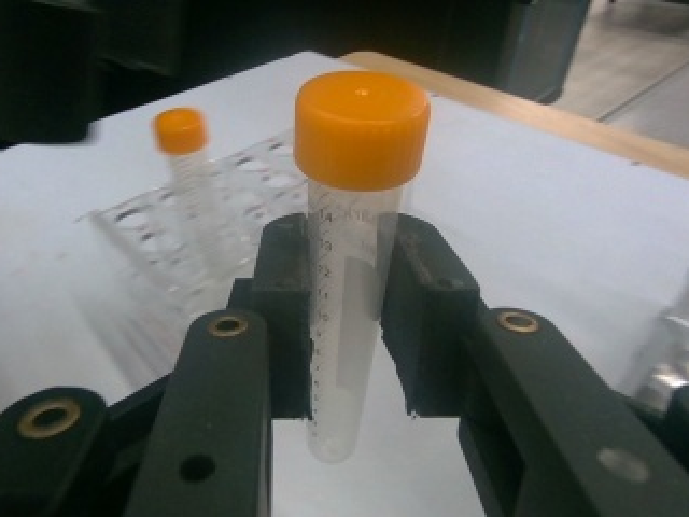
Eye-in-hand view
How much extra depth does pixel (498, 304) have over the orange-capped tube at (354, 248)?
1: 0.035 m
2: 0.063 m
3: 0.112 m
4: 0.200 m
4

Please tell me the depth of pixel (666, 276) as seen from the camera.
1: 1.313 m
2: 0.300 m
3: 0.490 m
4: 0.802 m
2

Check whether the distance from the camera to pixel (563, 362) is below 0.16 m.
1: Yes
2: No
1

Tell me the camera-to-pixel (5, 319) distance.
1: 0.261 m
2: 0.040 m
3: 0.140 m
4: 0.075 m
1

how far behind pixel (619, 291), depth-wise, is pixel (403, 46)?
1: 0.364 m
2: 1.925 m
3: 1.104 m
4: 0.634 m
3

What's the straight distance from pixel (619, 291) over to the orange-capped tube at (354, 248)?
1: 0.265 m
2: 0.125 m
1

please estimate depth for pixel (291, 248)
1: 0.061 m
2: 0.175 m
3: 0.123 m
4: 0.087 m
4

